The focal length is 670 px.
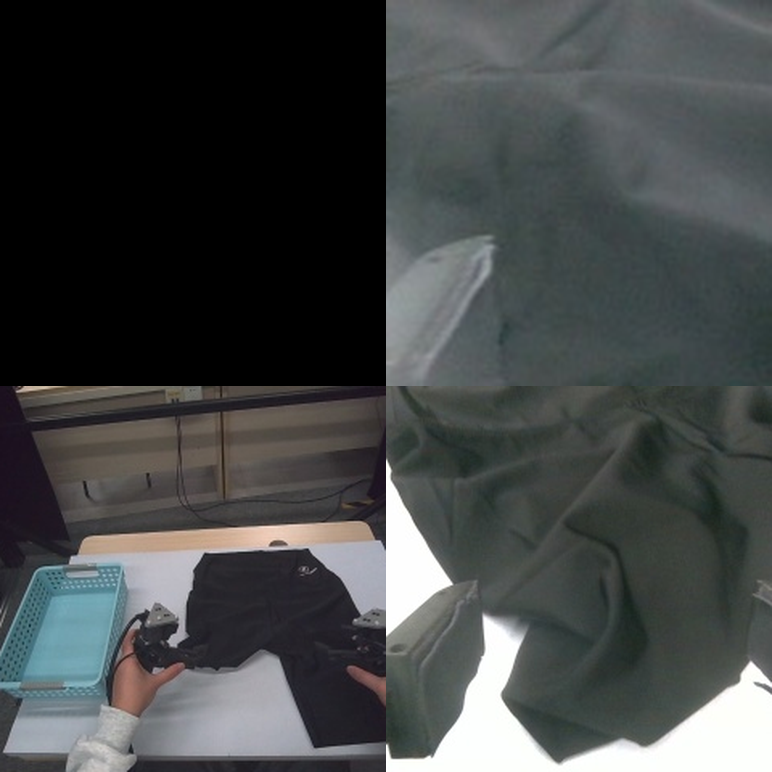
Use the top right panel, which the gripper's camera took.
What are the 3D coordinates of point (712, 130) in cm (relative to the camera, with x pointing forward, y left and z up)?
(18.3, -3.7, 1.7)

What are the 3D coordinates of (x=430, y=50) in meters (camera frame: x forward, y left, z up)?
(0.222, 0.047, 0.045)

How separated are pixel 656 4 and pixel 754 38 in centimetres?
3.8

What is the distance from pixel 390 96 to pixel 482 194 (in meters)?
0.051

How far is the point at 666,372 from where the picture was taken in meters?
0.137

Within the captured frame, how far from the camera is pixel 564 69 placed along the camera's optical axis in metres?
0.210

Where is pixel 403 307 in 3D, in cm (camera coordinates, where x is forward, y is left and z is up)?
(8.0, 2.0, -1.4)

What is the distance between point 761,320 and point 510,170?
0.077m

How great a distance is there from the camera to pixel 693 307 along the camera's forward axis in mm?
148

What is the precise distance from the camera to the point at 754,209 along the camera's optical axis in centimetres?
16.2

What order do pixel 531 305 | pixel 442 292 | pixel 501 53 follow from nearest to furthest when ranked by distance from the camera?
pixel 442 292, pixel 531 305, pixel 501 53

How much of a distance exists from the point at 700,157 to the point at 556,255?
0.154 feet

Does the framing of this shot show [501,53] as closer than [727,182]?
No

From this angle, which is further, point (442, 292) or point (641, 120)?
point (641, 120)

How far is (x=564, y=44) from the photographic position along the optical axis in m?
0.223

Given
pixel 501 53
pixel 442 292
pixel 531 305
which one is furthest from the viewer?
pixel 501 53

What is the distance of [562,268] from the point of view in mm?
167

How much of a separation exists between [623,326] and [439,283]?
72 mm

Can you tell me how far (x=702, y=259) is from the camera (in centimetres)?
15.3

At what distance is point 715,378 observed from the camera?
0.435 ft

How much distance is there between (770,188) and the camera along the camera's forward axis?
0.168 m
